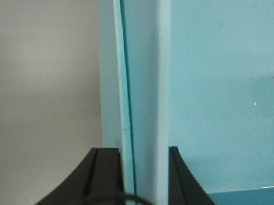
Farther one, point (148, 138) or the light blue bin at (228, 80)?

the light blue bin at (228, 80)

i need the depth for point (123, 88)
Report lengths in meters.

about 0.105 meters

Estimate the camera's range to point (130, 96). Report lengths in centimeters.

about 10.3 centimeters

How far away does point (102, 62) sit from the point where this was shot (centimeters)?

about 21.0 centimeters

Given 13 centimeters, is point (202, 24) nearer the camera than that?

no

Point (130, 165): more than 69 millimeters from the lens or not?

yes

